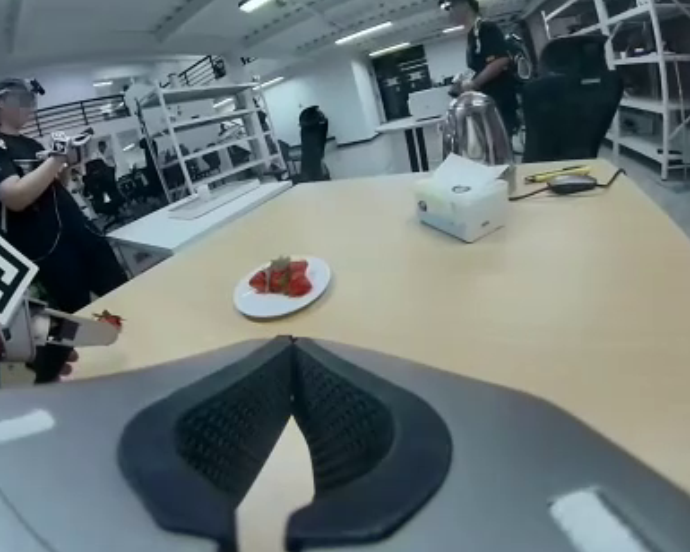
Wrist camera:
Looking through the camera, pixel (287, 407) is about 4.4 in away.
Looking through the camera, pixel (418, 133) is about 92.6 in away.
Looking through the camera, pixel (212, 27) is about 100.5 in away.
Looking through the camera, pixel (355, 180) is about 34.1 in away.
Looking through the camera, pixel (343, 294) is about 14.8 in away.
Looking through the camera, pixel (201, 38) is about 105.8 in away.
